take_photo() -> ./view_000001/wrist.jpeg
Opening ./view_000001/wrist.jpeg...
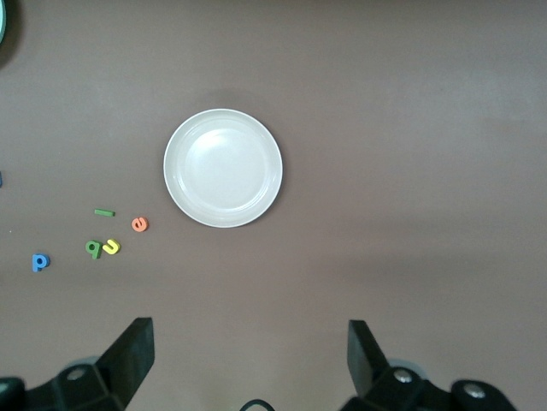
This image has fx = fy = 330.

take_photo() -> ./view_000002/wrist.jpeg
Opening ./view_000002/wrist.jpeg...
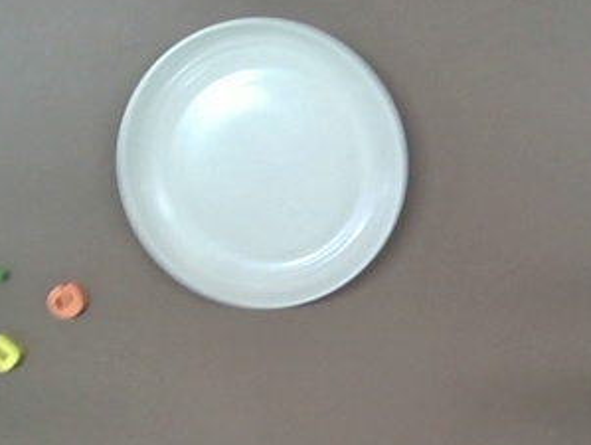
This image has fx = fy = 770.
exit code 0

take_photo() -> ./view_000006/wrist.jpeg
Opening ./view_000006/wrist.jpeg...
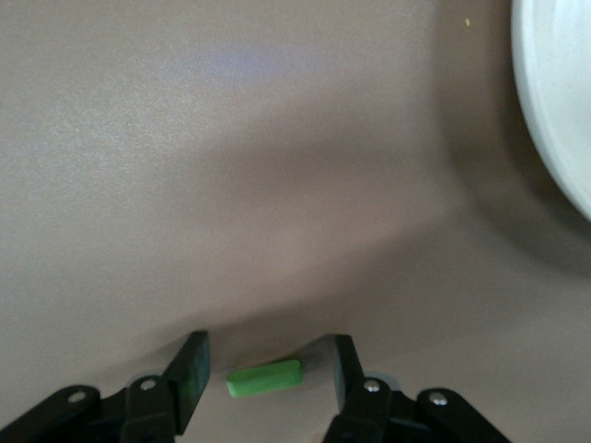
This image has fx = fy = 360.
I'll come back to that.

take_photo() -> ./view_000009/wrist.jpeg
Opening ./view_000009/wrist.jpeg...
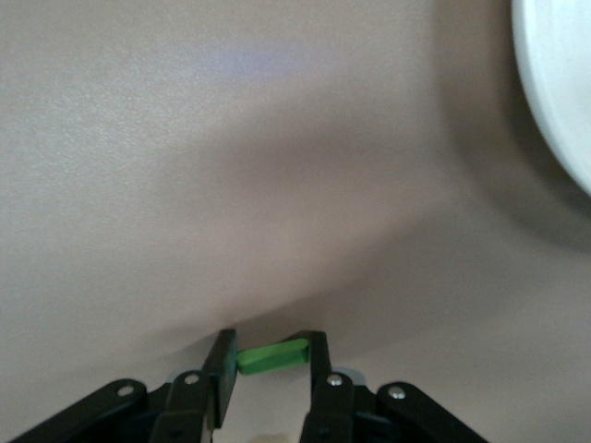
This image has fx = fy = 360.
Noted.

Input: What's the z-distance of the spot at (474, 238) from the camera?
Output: Its depth is about 15.4 centimetres.
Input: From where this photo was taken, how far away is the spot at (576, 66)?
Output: It's 13.4 centimetres away.
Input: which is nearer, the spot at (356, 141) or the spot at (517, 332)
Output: The spot at (356, 141) is nearer.
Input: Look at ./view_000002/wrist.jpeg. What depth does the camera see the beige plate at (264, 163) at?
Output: Roughly 56.0 centimetres.
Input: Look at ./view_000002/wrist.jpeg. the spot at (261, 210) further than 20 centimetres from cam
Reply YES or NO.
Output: YES
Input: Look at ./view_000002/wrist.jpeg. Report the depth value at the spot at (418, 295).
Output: I'd estimate 56.3 centimetres.
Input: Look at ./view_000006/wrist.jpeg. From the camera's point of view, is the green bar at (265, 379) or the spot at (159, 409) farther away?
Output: The green bar at (265, 379) is the more distant one.
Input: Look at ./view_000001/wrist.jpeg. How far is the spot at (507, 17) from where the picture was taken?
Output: Its depth is about 53.8 centimetres.
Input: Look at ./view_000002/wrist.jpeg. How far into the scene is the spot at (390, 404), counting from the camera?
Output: The depth is 57.6 centimetres.
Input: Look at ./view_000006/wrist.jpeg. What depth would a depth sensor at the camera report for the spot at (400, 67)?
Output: That's 13.3 centimetres.
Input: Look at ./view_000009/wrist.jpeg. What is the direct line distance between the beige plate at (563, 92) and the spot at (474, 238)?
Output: ~6.4 centimetres
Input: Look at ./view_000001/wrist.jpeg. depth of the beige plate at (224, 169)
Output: 57.4 centimetres.
